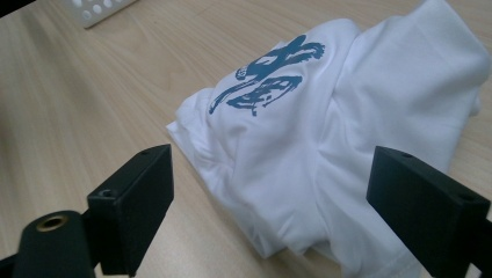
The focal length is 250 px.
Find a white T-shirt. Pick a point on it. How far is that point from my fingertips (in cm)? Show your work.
Where the fingertips would meet: at (265, 153), depth ≈ 11.2 cm
White T-shirt: at (347, 90), depth ≈ 12.9 cm
Ahead = object depth - fingertip depth = 12.9 - 11.2 = 1.7 cm
Right of the fingertips ≈ 4.3 cm
Down from the fingertips ≈ -3.1 cm
Total distance = √(ahead² + right² + down²) = √(1.7² + 4.3² + (-3.1)²) = 5.6 cm
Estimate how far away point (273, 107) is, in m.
0.129
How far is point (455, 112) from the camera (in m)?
0.122
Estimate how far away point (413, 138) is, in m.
0.123
